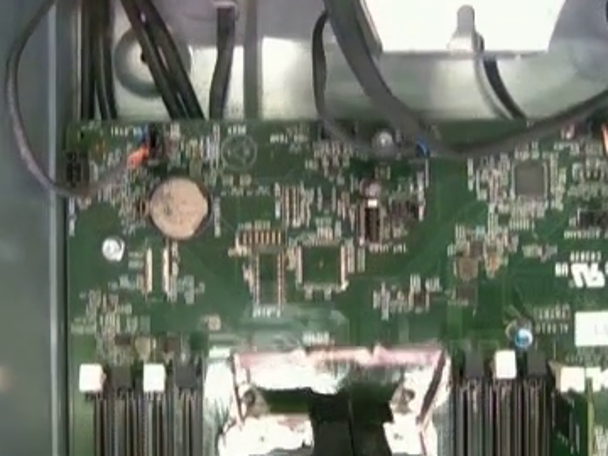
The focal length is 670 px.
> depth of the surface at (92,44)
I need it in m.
That's 0.244 m.
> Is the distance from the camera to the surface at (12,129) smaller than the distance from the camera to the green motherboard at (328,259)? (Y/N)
Y
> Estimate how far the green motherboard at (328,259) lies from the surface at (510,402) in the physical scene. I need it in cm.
That's roughly 8.2 cm.
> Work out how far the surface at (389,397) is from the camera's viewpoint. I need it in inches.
The surface at (389,397) sits about 9.4 in away.
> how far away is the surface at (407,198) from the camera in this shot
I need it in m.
0.236 m.
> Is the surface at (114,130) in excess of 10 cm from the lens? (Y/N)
Y
